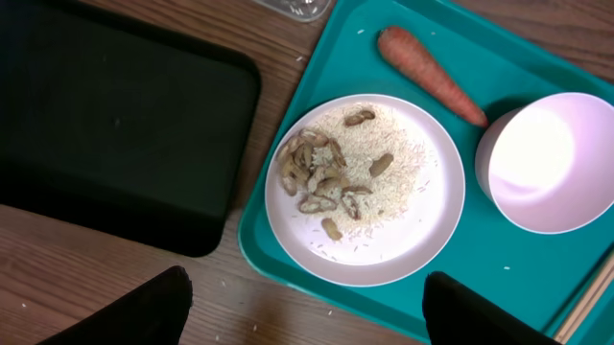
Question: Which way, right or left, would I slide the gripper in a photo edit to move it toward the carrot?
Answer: right

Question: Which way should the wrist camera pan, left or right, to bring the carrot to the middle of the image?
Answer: right

